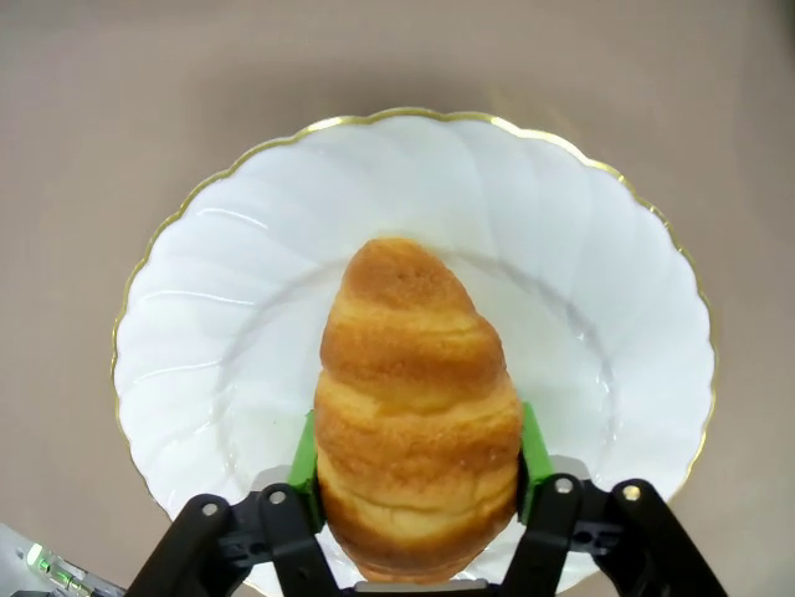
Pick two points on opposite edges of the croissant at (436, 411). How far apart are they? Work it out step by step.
Real size ≈ 5.6 cm
Endpoints: (314, 407), (523, 415)
Apparent size = √((523 - 314)² + (415 - 407)²) = 209 px
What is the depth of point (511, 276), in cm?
12.6
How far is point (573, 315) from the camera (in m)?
0.130
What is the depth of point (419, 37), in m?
0.113
